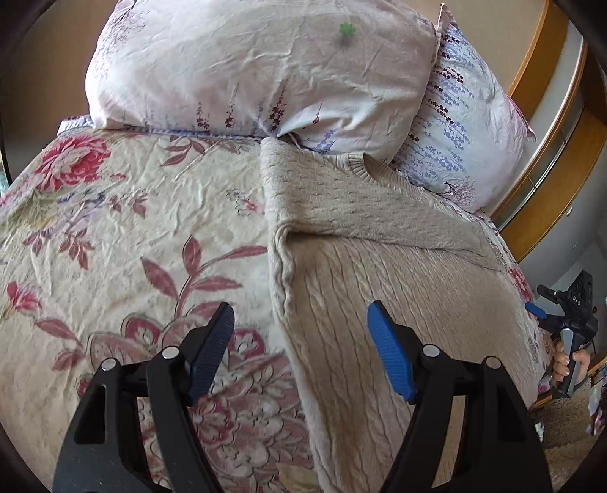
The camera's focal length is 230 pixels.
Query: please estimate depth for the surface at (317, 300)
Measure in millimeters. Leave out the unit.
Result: 164
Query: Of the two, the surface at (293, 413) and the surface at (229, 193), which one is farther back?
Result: surface at (229, 193)
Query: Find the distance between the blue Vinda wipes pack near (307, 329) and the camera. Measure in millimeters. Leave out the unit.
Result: not found
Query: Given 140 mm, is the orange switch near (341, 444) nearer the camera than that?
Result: not in view
